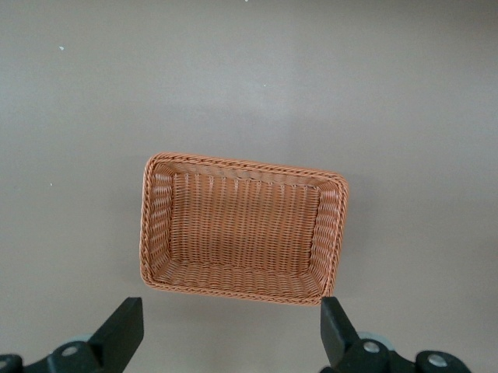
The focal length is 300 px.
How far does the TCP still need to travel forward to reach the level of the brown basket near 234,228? ~0.409 meters
